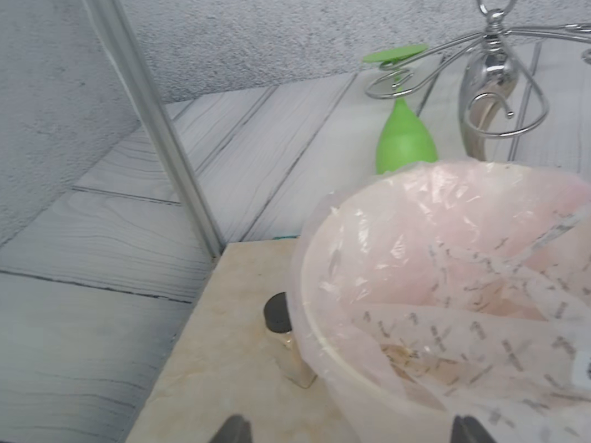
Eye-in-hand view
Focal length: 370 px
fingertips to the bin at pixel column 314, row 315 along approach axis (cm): 9
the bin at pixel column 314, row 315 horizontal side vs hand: left
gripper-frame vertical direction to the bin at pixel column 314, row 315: down
